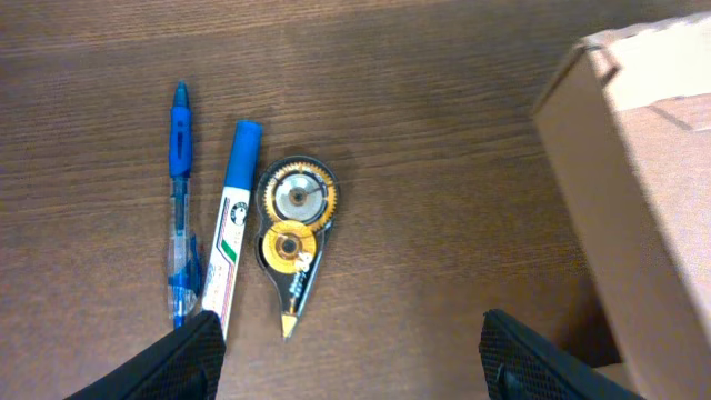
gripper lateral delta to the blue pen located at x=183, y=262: left 9.5 cm
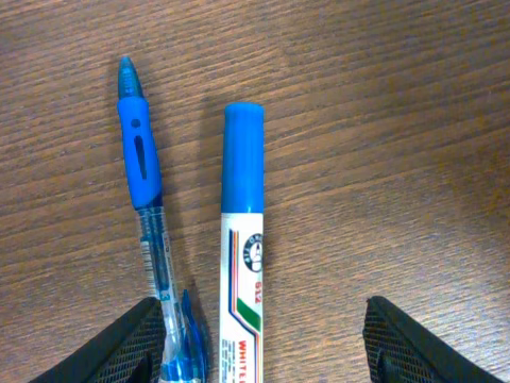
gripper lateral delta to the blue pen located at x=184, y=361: left 2.9 cm
